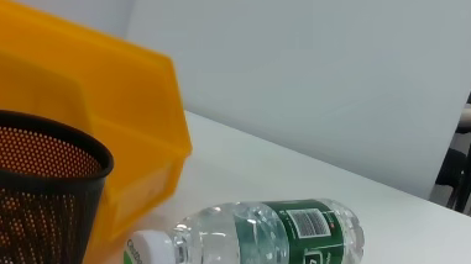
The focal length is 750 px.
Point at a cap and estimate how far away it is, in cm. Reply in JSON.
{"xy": [150, 257], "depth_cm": 42.3}
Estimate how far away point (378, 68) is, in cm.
84.3
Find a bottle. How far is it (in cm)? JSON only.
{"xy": [230, 251], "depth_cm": 45.2}
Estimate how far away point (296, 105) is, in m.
0.874
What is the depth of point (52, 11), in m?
0.733
